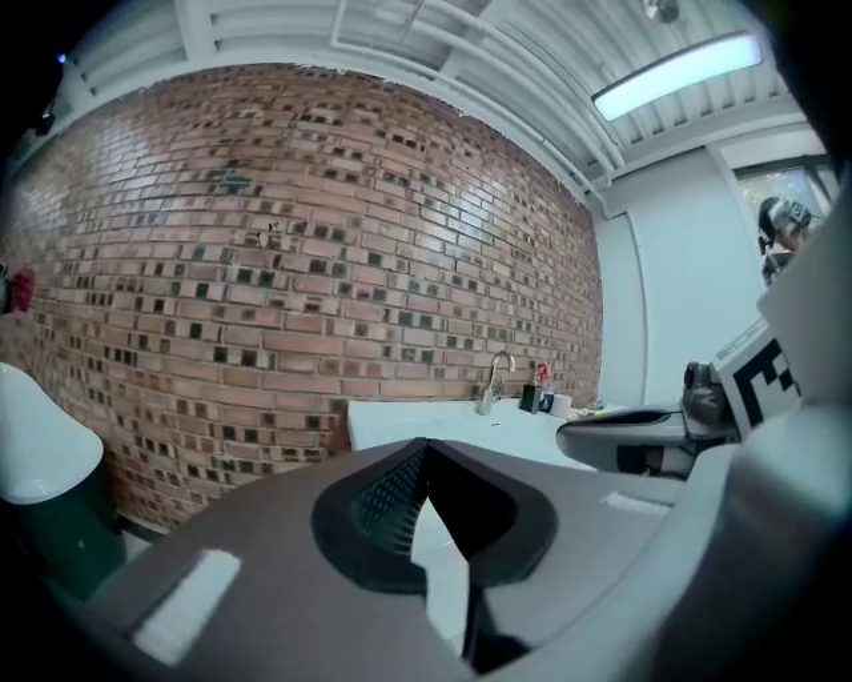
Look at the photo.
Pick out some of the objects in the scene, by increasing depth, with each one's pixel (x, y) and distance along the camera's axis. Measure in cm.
1. silver faucet: [493, 392], 75.2 cm
2. white cup: [562, 404], 78.7 cm
3. black container: [530, 398], 82.0 cm

